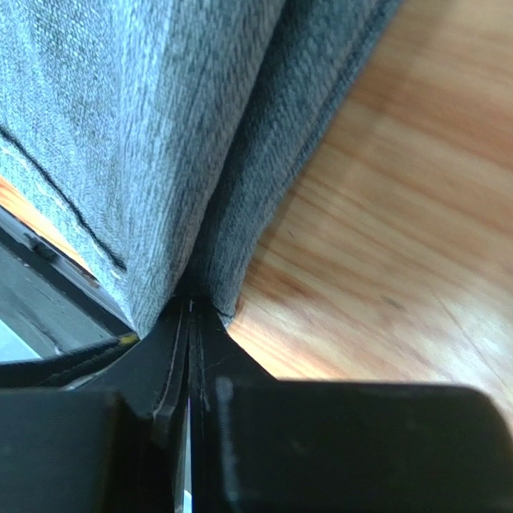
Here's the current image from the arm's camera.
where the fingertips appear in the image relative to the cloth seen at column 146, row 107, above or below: Below.
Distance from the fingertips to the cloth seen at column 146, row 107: 7.1 centimetres.
